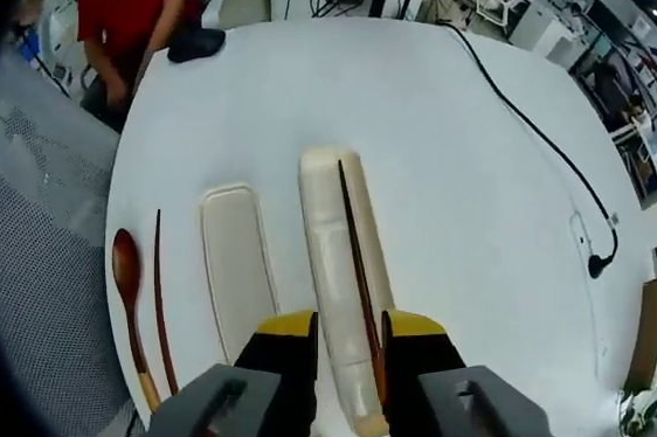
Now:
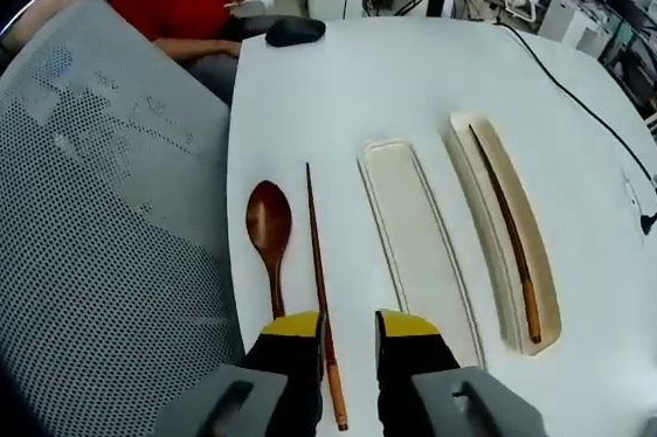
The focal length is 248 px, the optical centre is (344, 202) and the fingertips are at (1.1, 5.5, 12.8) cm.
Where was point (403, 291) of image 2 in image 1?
[226, 341]
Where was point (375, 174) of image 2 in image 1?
[211, 225]
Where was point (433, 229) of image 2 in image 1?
[262, 284]
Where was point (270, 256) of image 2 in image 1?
[126, 297]
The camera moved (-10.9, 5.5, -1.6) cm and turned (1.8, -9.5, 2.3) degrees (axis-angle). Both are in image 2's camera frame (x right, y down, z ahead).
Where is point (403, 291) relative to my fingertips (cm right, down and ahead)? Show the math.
In image 1: (226, 341)
Lens distortion: too large to triangulate
Estimated depth ≈ 18.1 cm
Right of the camera ≈ 4.7 cm
Down from the camera ≈ 6.9 cm
From the fingertips = (right, down, depth) − fingertips = (4.7, 6.9, 18.1) − (1.1, 5.5, 12.8) = (3.6, 1.4, 5.3) cm
Between the fingers? no
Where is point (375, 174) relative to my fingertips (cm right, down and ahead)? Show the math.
In image 1: (211, 225)
Lens distortion: too large to triangulate
Estimated depth ≈ 22.5 cm
Right of the camera = (x − centre x) × depth ÷ focal length = (375 − 344) × 22.5 ÷ 248 = 2.8 cm
Down from the camera = (y − centre y) × depth ÷ focal length = (174 − 202) × 22.5 ÷ 248 = -2.5 cm
From the fingertips = (right, down, depth) − fingertips = (2.8, -2.5, 22.5) − (1.1, 5.5, 12.8) = (1.7, -8.0, 9.7) cm
Between the fingers? no
